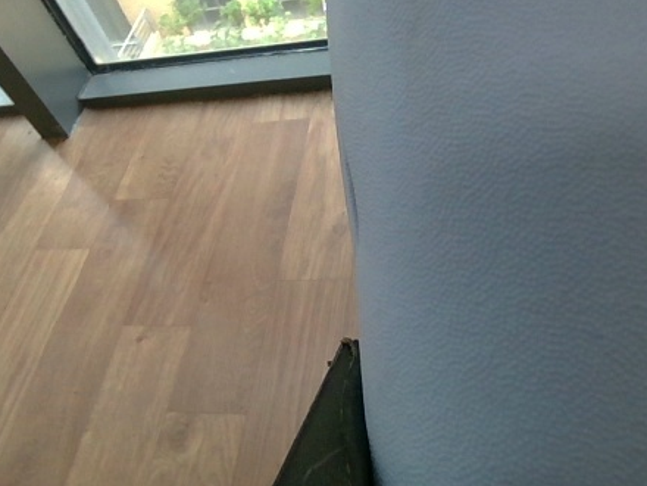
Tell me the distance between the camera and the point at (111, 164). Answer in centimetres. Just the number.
103
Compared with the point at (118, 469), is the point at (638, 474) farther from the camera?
no
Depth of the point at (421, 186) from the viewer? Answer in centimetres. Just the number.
7
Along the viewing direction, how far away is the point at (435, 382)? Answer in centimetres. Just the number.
7
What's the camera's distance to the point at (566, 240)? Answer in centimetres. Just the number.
6
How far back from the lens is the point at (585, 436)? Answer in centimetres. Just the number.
6
